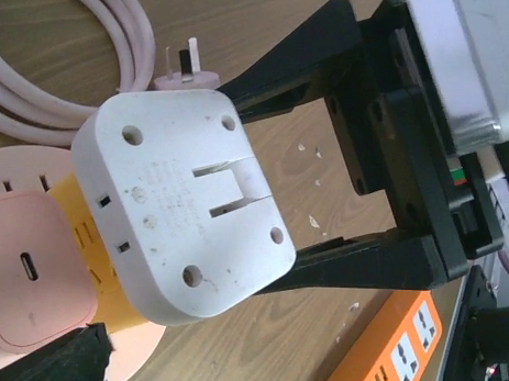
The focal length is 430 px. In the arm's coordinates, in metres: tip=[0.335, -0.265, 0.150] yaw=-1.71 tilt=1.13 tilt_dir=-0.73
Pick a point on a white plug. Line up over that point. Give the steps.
White plug: pixel (176, 190)
Going straight down, the gripper lands at: (55, 369)
Error right in the picture ≈ -0.019 m, after correcting for the viewing angle (in raw pixels, the point is right of the landing spot)
Error up in the picture ≈ 0.042 m
Picture right, in the arm's axes = (cos(yaw), sin(yaw)) = (cos(-1.71), sin(-1.71)) = (-0.139, -0.990)
Picture up, in the arm's axes = (-sin(yaw), cos(yaw)) = (0.990, -0.139)
Move = error right × picture right + error up × picture up = -0.019 × (-0.139, -0.990) + 0.042 × (0.990, -0.139) = (0.044, 0.013) m
Target = tip + move = (0.335, -0.265) + (0.044, 0.013) = (0.379, -0.252) m
Length of the move = √(0.044² + 0.013²) = 0.046 m
Lined up before the move (within 0.02 m)? 0.046 ≥ 0.02, so no
